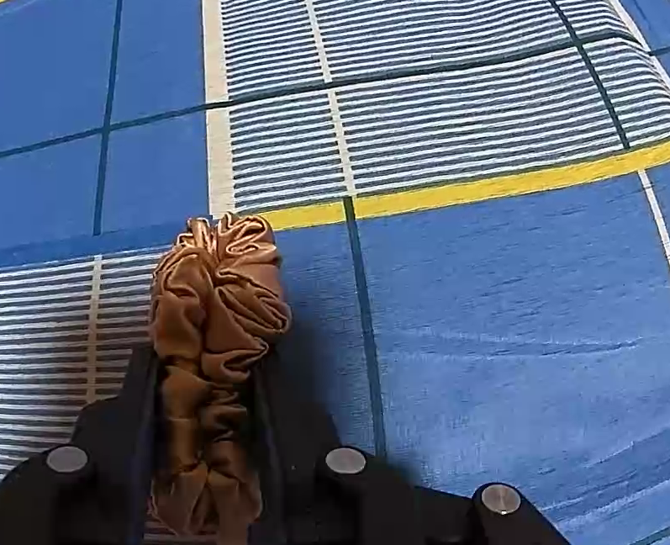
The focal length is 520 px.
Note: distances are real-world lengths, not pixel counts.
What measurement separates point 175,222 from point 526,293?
104 millimetres

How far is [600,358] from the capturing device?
127mm

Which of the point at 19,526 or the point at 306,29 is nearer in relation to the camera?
the point at 19,526

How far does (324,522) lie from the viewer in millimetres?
73

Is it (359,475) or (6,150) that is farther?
(6,150)

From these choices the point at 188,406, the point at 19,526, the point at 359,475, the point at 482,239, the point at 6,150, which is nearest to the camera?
the point at 19,526

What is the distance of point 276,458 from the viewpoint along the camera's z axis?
8.2 centimetres

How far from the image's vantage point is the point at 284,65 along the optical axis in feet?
0.556

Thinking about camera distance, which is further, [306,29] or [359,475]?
[306,29]

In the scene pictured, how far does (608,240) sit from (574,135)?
0.036 meters

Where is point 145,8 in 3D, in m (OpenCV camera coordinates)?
(-0.076, -0.112, 0.187)

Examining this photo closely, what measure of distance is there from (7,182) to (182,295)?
10.4 cm

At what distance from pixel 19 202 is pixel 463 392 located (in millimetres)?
156

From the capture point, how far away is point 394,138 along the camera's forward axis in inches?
6.11

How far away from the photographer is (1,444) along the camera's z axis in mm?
125

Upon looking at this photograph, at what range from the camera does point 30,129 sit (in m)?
0.169

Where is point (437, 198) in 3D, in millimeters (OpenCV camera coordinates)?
(30, -21, 147)

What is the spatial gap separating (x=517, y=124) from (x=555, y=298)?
0.056 metres

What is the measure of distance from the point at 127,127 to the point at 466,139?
11.5 centimetres

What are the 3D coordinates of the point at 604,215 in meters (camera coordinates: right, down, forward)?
(0.083, -0.014, 0.141)

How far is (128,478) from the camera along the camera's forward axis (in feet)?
0.240

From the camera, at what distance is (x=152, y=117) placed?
0.544ft

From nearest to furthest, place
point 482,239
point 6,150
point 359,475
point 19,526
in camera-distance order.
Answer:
point 19,526, point 359,475, point 482,239, point 6,150
